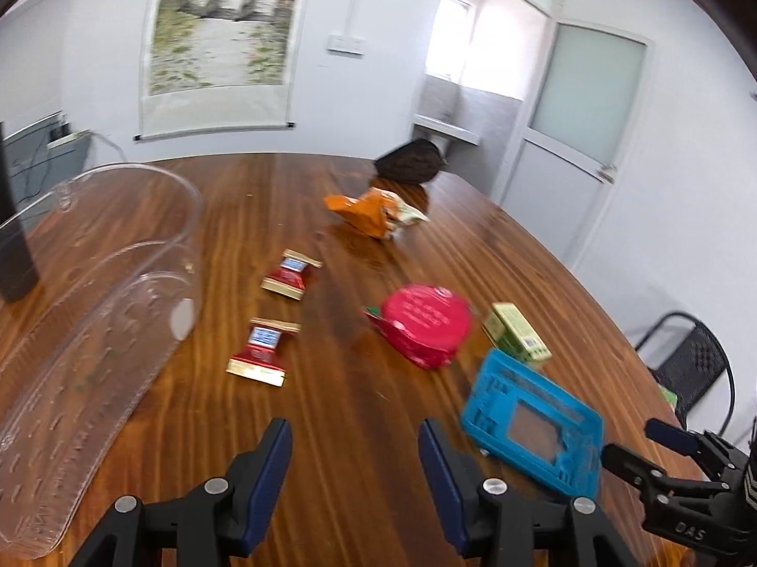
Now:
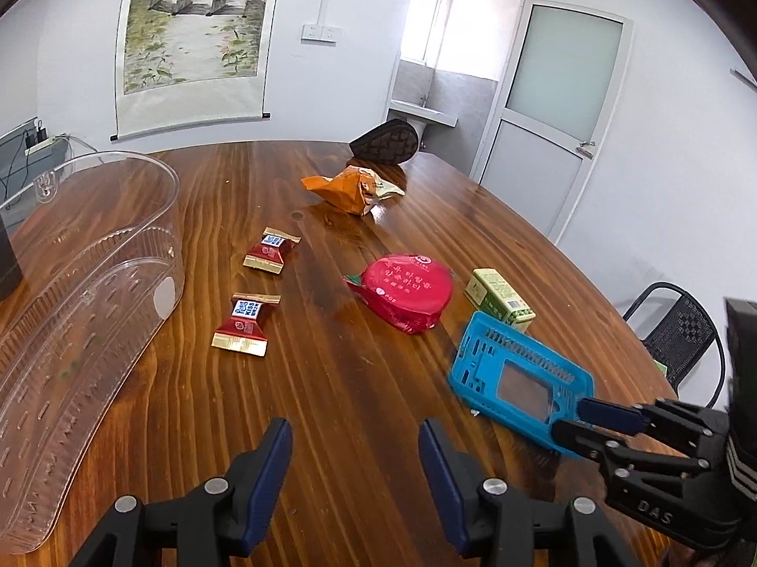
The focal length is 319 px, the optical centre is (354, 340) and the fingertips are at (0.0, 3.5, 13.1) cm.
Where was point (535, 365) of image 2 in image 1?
[546, 405]
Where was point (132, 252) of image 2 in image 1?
[150, 266]
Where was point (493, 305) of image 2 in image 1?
[510, 342]
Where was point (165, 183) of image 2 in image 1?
[185, 197]
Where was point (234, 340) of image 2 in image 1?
[250, 368]
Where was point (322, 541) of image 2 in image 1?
out of view
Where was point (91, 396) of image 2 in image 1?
[104, 414]
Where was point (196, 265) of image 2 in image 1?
[215, 283]
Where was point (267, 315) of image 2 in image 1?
[284, 343]
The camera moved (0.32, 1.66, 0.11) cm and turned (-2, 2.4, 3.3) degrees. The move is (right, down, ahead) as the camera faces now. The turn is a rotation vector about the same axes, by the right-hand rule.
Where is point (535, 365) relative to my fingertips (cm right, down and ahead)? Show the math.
Same point in image 1: (546, 405)
Lens distortion: too large to triangulate
Estimated depth ≈ 24.9 cm
Right of the camera ≈ 16.0 cm
Down from the camera ≈ 2.2 cm
From the fingertips = (right, down, depth) - fingertips = (16.0, 2.2, 24.9) - (0.0, 3.5, 13.1) = (16.0, -1.3, 11.8) cm
Between the fingers? no
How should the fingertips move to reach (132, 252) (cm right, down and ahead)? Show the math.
Same point in image 1: (150, 266)
Lens distortion: too large to triangulate
Estimated depth ≈ 15.8 cm
Right of the camera ≈ -13.9 cm
Down from the camera ≈ -5.5 cm
From the fingertips = (right, down, depth) - fingertips = (-13.9, -5.5, 15.8) - (0.0, 3.5, 13.1) = (-13.9, -9.0, 2.7) cm
Between the fingers? no
